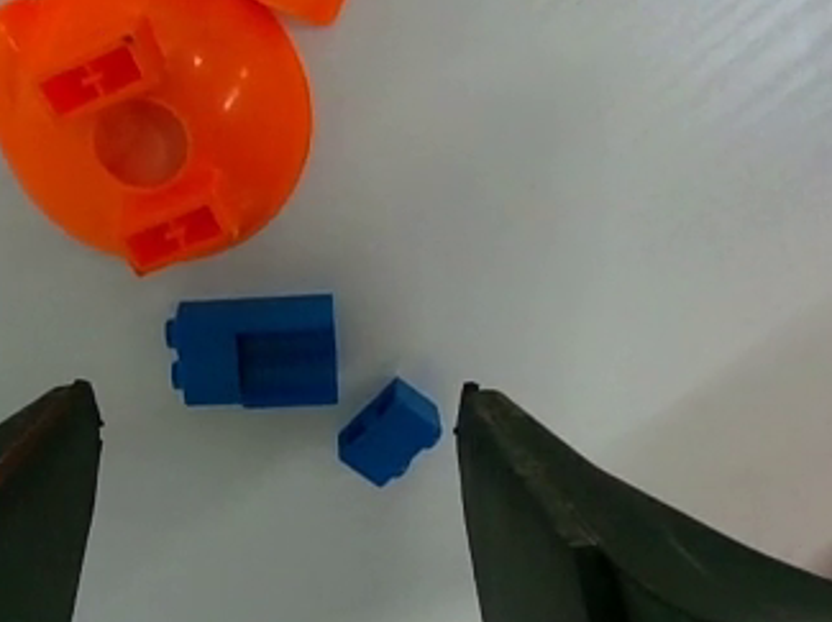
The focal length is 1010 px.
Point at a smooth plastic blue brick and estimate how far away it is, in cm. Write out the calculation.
Location: (398, 423)
Edge pixels: (356, 470), (428, 398)
Span in pixels = sqrt((428 - 356)^2 + (470 - 398)^2) = 102 px
Physical span: about 1.8 cm
Distance = focal length * physical span / span in pixels = 1010 * 1.8 / 102 = 17.8 cm
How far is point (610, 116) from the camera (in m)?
0.151
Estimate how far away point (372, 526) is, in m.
0.185
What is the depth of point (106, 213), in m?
0.148
